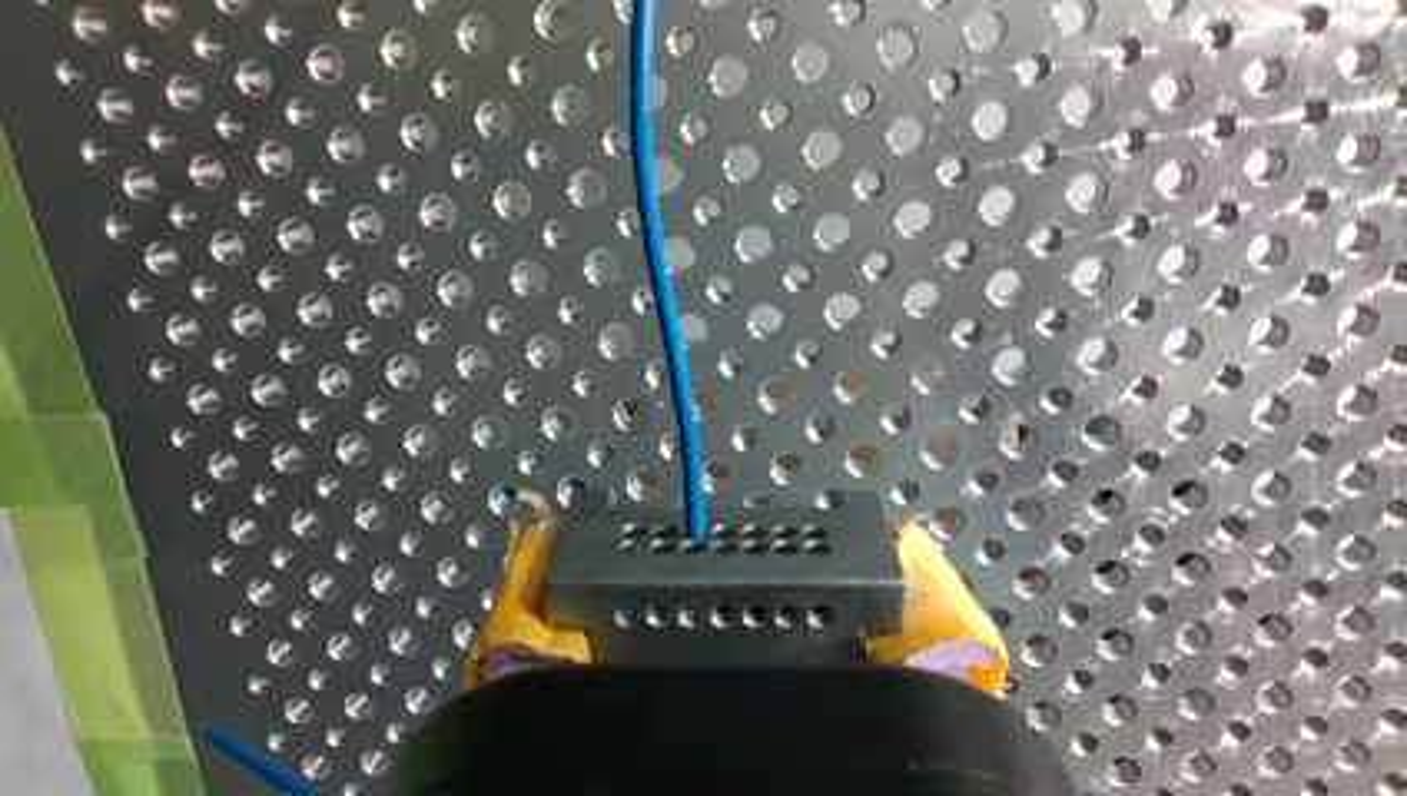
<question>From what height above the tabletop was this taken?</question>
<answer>~25.5 centimetres.</answer>
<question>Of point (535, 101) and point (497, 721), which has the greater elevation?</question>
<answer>Point (497, 721).</answer>
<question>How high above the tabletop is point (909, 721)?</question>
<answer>~18.5 centimetres.</answer>
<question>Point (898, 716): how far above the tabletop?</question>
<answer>~18.4 centimetres.</answer>
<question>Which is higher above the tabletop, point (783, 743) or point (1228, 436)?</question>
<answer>Point (783, 743).</answer>
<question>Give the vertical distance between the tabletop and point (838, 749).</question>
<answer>~18.9 centimetres.</answer>
